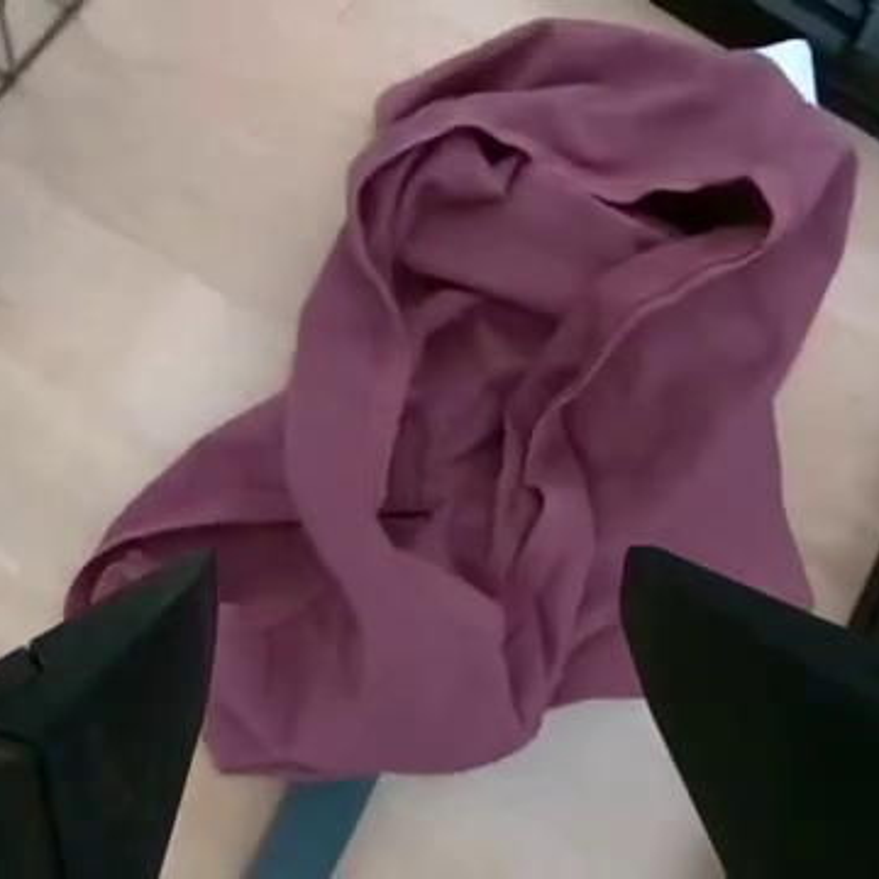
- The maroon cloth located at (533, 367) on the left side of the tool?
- no
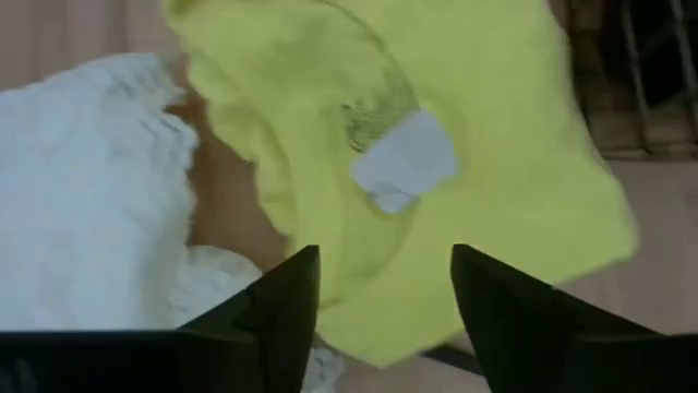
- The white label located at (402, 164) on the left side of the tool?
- no
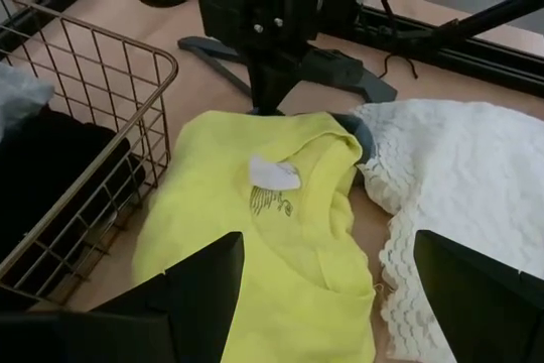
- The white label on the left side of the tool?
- yes
